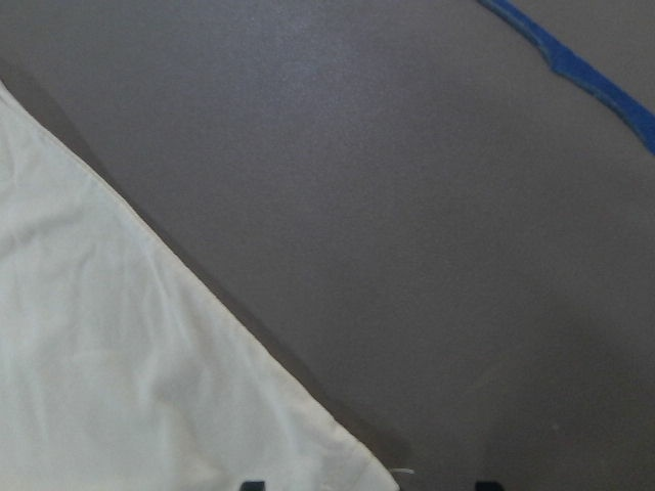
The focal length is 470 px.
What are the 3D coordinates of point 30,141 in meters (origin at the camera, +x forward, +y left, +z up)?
(0.228, 0.144, 0.050)

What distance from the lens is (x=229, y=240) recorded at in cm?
19.2

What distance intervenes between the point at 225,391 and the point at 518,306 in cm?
11.1

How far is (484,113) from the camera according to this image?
17.3 cm

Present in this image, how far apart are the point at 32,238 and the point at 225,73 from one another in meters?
0.117

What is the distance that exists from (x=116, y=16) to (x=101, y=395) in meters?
0.176

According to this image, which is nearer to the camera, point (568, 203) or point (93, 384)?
point (568, 203)

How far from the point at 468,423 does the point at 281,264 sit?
87 mm

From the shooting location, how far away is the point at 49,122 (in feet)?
0.752

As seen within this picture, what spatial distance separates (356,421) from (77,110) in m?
0.191

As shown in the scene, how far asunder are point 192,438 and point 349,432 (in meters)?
0.061

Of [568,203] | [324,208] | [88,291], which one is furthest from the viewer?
[88,291]

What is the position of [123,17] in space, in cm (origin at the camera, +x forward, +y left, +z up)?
(22.8, 9.9, 10.9)

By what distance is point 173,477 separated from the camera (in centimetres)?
18.0

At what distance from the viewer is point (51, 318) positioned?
0.681 feet

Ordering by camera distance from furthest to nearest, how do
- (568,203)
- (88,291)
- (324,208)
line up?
1. (88,291)
2. (324,208)
3. (568,203)

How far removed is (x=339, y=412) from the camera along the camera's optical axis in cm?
16.9

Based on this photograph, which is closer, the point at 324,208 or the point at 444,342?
the point at 444,342

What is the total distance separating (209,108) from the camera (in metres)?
0.206

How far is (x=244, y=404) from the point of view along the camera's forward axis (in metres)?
0.177

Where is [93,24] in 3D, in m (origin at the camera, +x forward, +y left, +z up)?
(0.232, 0.116, 0.108)

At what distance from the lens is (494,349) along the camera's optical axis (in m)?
0.159
